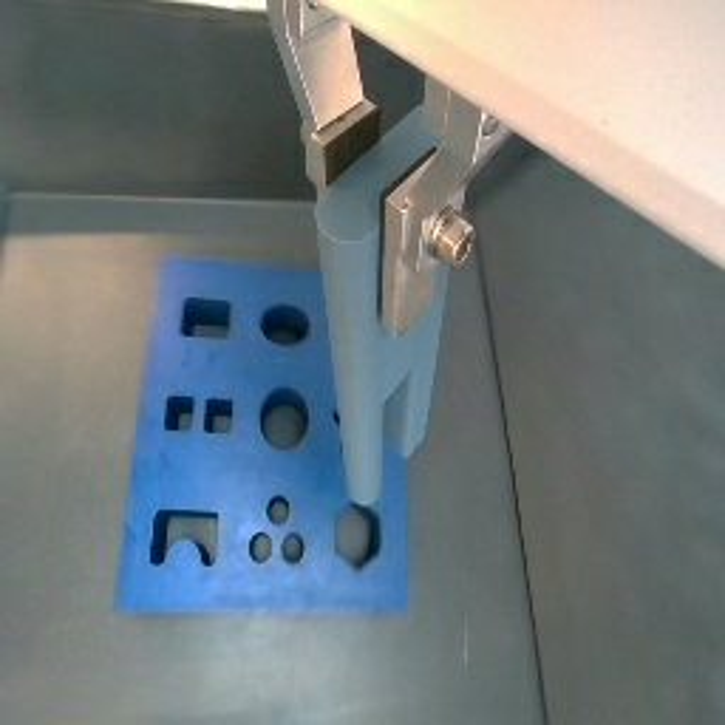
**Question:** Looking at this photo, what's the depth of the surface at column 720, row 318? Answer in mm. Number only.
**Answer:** 359

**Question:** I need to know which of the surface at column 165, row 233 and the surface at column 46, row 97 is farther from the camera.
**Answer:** surface at column 165, row 233

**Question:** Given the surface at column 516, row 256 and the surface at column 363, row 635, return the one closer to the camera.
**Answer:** surface at column 363, row 635

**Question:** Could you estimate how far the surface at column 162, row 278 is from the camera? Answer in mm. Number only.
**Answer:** 399

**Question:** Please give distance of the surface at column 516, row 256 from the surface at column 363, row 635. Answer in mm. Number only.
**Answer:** 335

